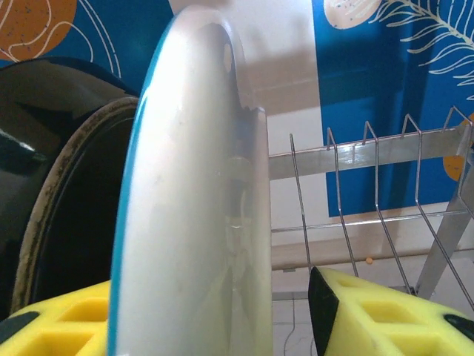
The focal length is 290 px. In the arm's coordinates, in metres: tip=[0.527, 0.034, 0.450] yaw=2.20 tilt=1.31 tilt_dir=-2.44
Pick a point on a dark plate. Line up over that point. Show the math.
Dark plate: at (67, 193)
Where the gripper would land: (239, 282)
Gap right in the image ≈ -0.043 m
Gap up in the image ≈ 0.013 m
Image right, in the arm's axes = (cos(yaw), sin(yaw)) = (cos(2.20), sin(2.20)) = (-0.589, 0.808)
Image up, in the arm's axes = (-sin(yaw), cos(yaw)) = (-0.808, -0.589)
Move = gap right * image right + gap up * image up = -0.043 * (-0.589, 0.808) + 0.013 * (-0.808, -0.589) = (0.015, -0.042) m
New position = tip + move = (0.527, 0.034) + (0.015, -0.042) = (0.542, -0.008) m
Length of the move = sqrt(0.015^2 + (-0.042)^2) = 0.045 m
Already lined up (within 0.02 m)? 0.045 >= 0.02, so no
